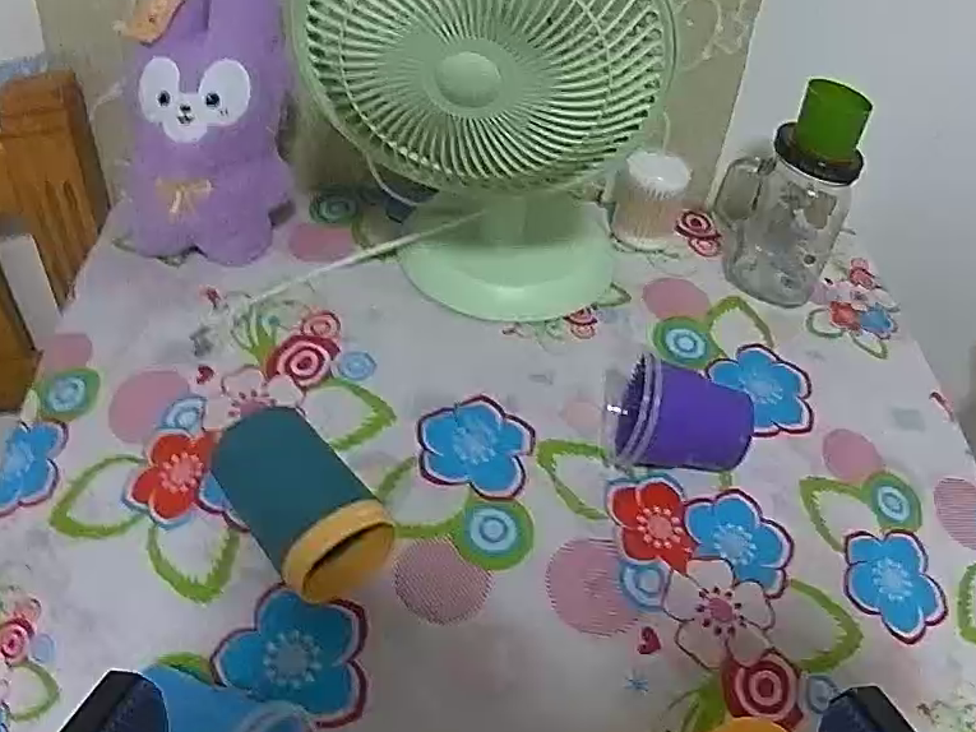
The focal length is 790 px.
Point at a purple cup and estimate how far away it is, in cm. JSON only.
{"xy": [678, 417], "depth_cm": 45.8}
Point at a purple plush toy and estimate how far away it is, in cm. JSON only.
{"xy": [204, 112], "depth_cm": 51.5}
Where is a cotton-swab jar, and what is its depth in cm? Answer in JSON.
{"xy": [652, 200], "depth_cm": 61.6}
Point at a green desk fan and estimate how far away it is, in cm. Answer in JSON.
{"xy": [488, 75], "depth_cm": 38.2}
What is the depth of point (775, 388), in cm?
56.2
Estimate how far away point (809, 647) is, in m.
0.429
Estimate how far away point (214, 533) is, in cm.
44.8
